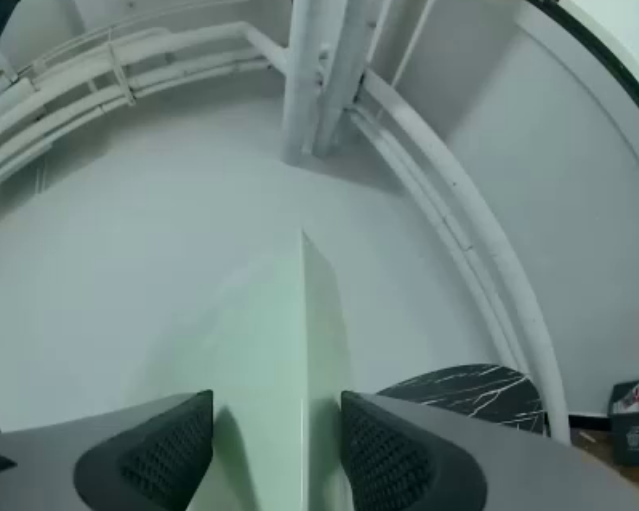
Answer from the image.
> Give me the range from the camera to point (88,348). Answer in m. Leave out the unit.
0.737
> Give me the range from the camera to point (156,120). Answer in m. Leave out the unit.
1.291
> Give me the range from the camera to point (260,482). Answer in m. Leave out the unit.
0.065
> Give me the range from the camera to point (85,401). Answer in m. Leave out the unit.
0.647
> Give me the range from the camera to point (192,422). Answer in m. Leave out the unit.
0.069
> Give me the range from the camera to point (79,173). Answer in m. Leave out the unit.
1.032
